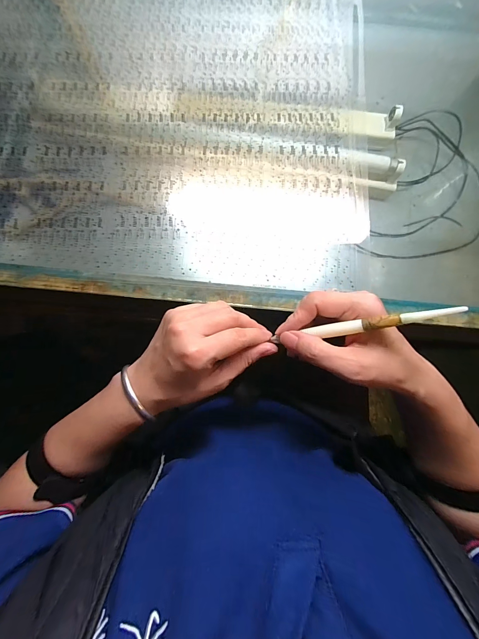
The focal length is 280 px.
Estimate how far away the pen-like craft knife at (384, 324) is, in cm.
21.4
